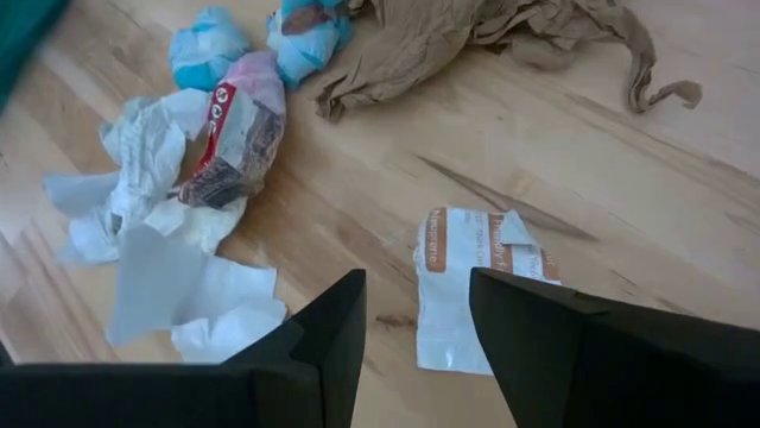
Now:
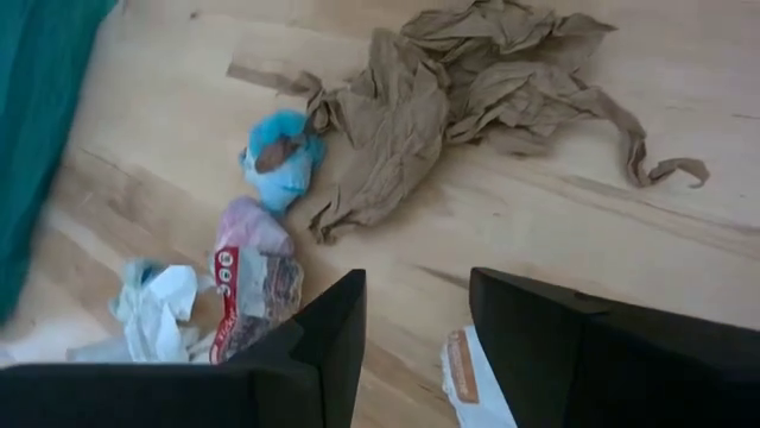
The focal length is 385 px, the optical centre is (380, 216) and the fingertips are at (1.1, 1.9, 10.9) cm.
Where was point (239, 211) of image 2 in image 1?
[255, 65]
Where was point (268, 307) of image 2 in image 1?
[244, 160]
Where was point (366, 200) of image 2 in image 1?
[384, 74]
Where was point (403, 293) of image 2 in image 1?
[395, 176]
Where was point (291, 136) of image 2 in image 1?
[325, 5]
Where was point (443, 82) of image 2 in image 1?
out of view
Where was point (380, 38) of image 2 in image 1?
out of view
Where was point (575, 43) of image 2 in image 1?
out of view
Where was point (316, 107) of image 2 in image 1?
out of view
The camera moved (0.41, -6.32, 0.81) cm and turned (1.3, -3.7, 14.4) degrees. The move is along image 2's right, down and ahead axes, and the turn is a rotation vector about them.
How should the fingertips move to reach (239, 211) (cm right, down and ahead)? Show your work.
Same point in image 1: (255, 65)
Lens distortion: small
With the camera's turn undone = (255, 65) rotated by (-1.3, 3.7, -14.4) degrees = (251, 110)
Disparity in y = 110 - 211 = -101 px
Pixels from centre = 110 - 216 = -106 px
Depth = (focal length * move down - pixels from centre * move ahead) / disparity = (385 * (-6.32) - (-106) * 0.81) / (-101) = (-2433.2 - (-85.86)) / (-101) = -2347.34 / (-101) = 23.2 cm
Right of the camera = (x - centre x) * depth / focal length = (239 - 380) * 23.2 / 385 = -8.5 cm
Down from the camera = (y - centre y) * depth / focal length = (211 - 216) * 23.2 / 385 = -0.3 cm
Offset = (right, down, depth) - fingertips = (-8.5, -0.3, 23.2) - (1.1, 1.9, 10.9) = (-9.6, -2.2, 12.3) cm
Is that point where the fingertips would close? no
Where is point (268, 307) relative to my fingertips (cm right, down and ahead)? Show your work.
Same point in image 1: (244, 160)
Lens distortion: small
With the camera's turn undone = (244, 160) rotated by (-1.3, 3.7, -14.4) degrees = (263, 202)
Disparity in y = 202 - 307 = -105 px
Pixels from centre = 202 - 216 = -14 px
Depth = (focal length * move down - pixels from centre * move ahead) / disparity = (385 * (-6.32) - (-14) * 0.81) / (-105) = (-2433.2 - (-11.34)) / (-105) = -2421.86 / (-105) = 23.1 cm
Right of the camera = (x - centre x) * depth / focal length = (268 - 380) * 23.1 / 385 = -6.7 cm
Down from the camera = (y - centre y) * depth / focal length = (307 - 216) * 23.1 / 385 = 5.5 cm
Offset = (right, down, depth) - fingertips = (-6.7, 5.5, 23.1) - (1.1, 1.9, 10.9) = (-7.8, 3.6, 12.2) cm
Is that point where the fingertips would close? no
